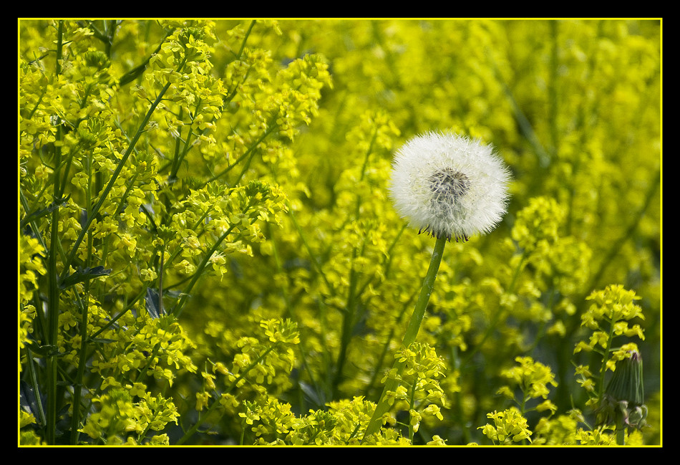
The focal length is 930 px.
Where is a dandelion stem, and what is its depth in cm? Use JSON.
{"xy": [408, 335], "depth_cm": 34.7}
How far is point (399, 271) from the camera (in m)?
0.444
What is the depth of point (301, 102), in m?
0.399
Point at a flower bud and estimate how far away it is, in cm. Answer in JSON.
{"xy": [625, 395], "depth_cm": 36.4}
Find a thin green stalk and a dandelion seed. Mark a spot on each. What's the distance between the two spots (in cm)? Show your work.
Thin green stalk: at (54, 279), depth ≈ 34.1 cm
Dandelion seed: at (449, 185), depth ≈ 35.3 cm
Gap across the image ≈ 15.0 cm
Depth gap = 35.3 - 34.1 = 1.2 cm
Straight-line distance = √(gap across the image² + depth gap²) = √(15.0² + 1.2²) = 15.0 cm
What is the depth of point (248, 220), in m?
0.334
